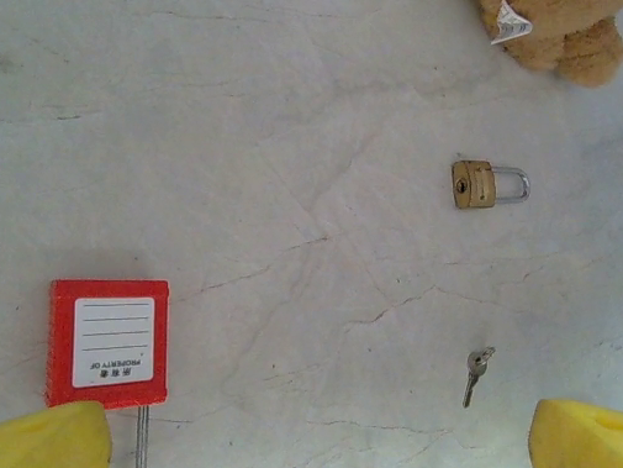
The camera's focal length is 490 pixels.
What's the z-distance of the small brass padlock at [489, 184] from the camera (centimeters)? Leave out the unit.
30.4
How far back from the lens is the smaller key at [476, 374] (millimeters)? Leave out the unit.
301
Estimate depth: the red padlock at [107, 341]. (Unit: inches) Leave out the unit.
6.6
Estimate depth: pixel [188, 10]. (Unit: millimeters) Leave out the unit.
218
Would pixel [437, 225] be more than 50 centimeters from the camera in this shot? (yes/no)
no
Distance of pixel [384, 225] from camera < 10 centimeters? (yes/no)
no
